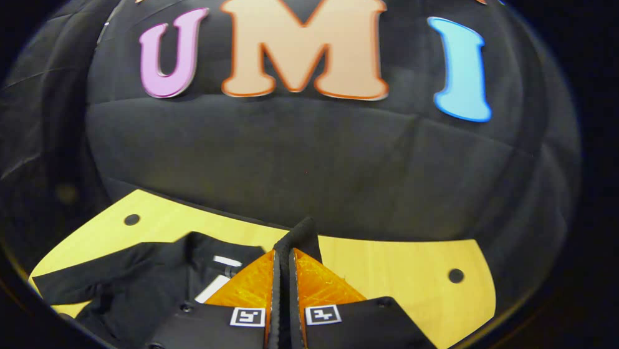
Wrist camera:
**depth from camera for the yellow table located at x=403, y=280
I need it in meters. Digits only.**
0.322

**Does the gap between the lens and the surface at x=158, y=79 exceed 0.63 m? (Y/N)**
N

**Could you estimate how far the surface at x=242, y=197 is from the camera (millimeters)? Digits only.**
496

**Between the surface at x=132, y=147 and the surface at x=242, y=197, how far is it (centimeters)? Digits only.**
36.6

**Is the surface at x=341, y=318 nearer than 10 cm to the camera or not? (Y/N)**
Y

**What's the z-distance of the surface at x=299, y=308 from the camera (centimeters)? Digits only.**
7.3

